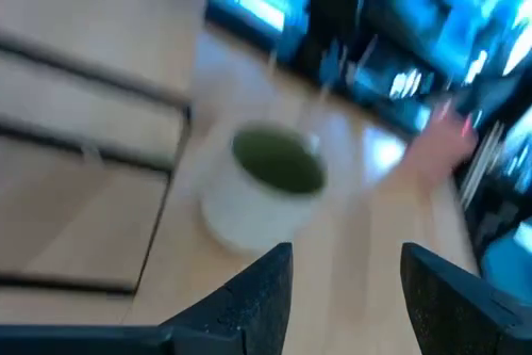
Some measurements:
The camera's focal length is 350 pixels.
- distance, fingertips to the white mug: 0.177 m.
